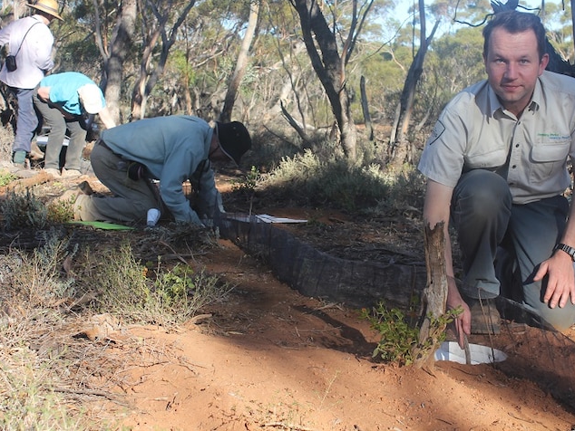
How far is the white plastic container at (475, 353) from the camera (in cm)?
286.5
